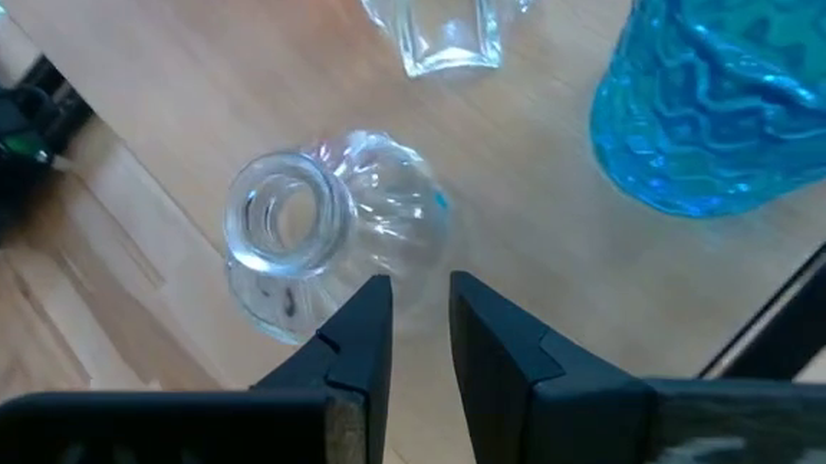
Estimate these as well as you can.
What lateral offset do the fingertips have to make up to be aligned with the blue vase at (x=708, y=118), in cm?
5.5 cm to the right.
